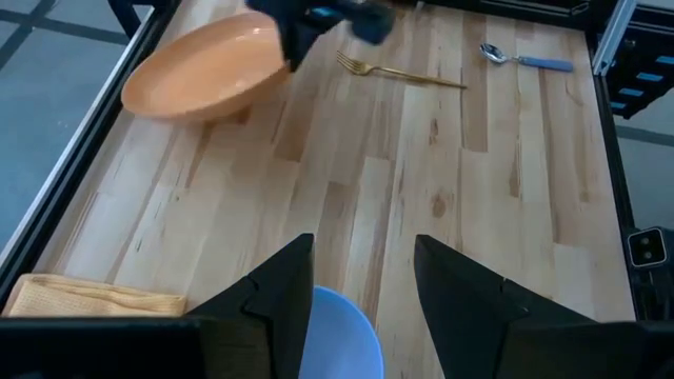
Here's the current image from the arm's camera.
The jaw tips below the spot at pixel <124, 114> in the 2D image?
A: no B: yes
B
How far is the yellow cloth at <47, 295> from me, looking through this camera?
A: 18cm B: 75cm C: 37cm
C
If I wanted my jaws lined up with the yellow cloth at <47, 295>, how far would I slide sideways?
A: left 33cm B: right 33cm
A
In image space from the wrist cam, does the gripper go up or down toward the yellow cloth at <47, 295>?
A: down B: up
A
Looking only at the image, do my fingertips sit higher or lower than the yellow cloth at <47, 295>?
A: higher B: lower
A
